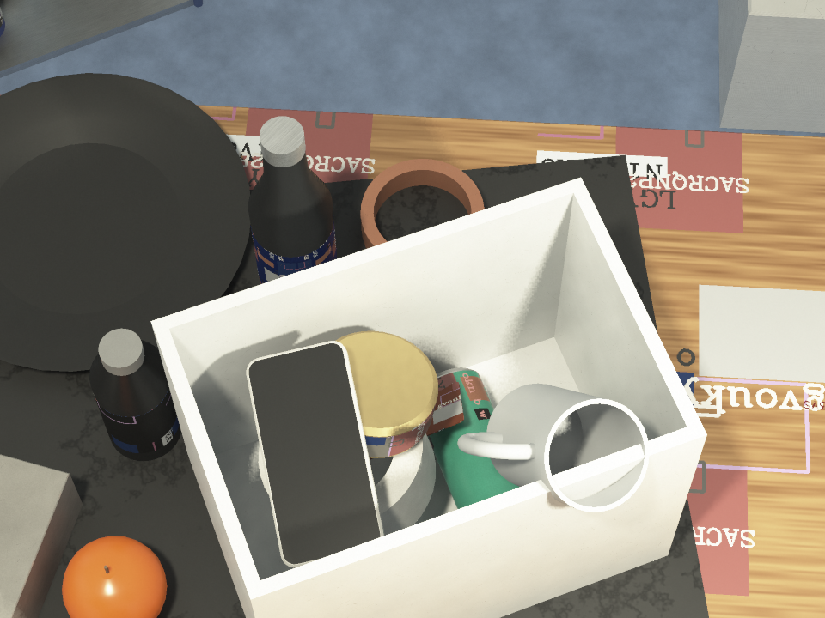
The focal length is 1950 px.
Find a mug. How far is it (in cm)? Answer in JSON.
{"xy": [571, 444], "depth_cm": 129.9}
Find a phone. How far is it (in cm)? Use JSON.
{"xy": [314, 452], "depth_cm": 126.8}
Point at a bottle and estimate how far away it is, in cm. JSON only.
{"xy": [134, 396], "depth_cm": 135.9}
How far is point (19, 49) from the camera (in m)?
2.715
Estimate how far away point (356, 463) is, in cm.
126.3
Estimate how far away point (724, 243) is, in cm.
153.0
